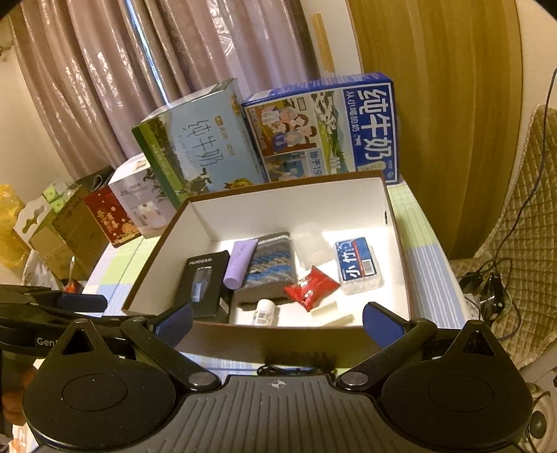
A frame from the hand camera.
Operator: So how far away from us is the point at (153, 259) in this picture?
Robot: 14.4 inches
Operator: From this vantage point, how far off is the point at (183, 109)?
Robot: 15.4 inches
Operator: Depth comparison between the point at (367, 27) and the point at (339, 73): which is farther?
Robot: the point at (339, 73)
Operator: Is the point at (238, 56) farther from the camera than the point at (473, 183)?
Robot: yes
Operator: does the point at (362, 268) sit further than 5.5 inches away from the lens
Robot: yes
